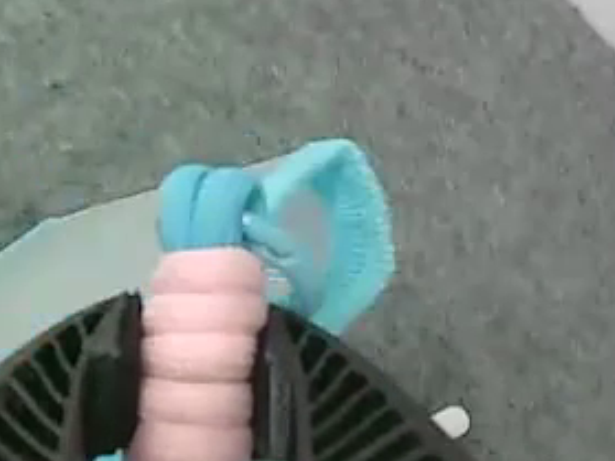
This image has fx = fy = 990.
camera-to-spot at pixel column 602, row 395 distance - 421 millimeters.
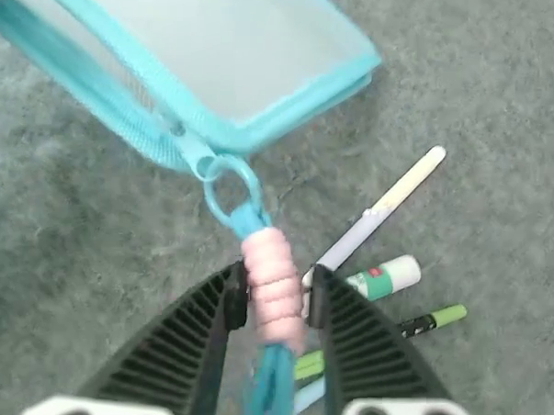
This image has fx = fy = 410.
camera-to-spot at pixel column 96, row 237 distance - 254 millimeters.
